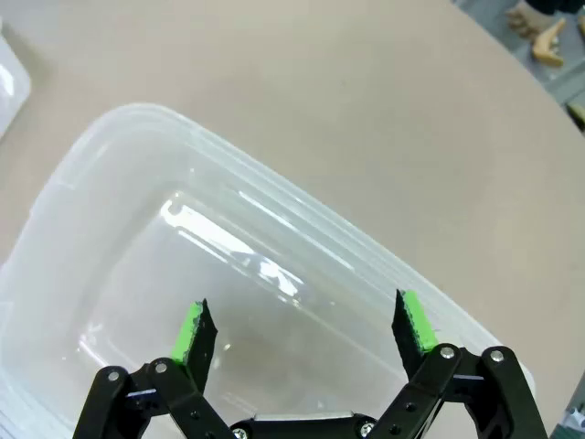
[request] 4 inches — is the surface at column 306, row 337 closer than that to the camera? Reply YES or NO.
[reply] NO.
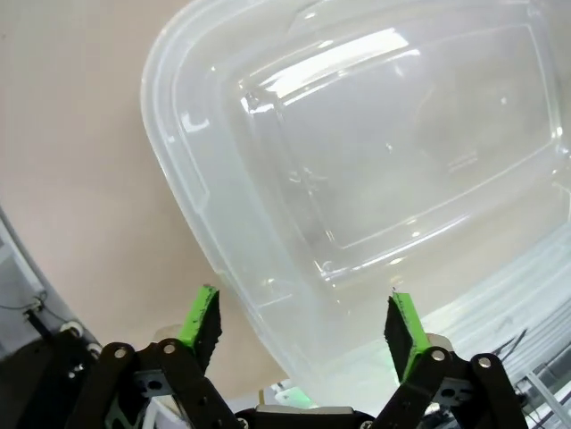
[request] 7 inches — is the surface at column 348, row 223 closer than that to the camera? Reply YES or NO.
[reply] NO.
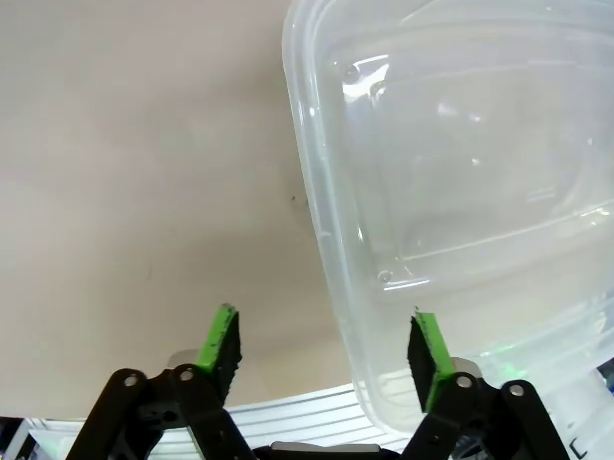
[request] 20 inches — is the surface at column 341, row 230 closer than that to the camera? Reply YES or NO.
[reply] YES.
